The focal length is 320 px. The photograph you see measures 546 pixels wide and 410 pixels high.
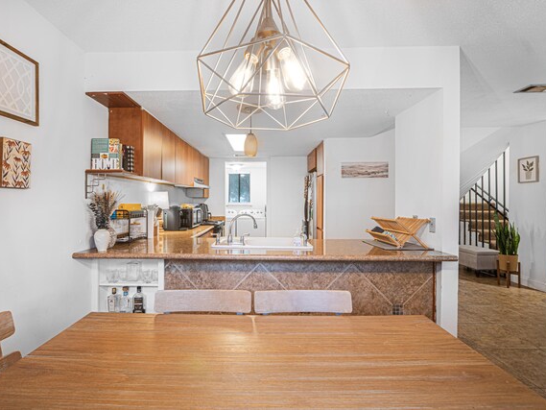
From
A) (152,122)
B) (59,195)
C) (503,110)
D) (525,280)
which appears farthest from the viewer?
(525,280)

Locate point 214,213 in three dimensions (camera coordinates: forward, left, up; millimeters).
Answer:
(6239, 1166, -174)

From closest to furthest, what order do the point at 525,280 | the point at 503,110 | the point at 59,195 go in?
the point at 59,195 < the point at 503,110 < the point at 525,280

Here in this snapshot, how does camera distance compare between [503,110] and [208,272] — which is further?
[503,110]

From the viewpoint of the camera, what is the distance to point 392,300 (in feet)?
7.50

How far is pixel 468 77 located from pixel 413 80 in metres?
0.86

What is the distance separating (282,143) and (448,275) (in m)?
2.96

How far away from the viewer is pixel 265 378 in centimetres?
93

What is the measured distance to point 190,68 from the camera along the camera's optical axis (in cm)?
235

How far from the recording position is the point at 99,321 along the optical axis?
1322 millimetres

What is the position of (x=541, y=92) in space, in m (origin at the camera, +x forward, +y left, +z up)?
(3.24, -2.71, 1.13)

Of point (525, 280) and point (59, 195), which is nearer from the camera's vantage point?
point (59, 195)

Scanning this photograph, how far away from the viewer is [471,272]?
5611 millimetres

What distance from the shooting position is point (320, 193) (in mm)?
4765

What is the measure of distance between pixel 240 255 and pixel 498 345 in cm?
248

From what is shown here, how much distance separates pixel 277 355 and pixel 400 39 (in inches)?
86.3

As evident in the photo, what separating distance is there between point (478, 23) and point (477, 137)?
3.61 meters

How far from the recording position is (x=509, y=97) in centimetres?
338

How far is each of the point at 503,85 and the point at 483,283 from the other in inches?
123

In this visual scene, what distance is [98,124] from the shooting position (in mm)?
2511

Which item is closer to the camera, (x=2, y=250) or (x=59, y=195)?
(x=2, y=250)

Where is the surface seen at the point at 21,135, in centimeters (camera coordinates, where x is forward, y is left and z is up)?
(171, 138, 38)

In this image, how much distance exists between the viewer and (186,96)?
8.12 feet
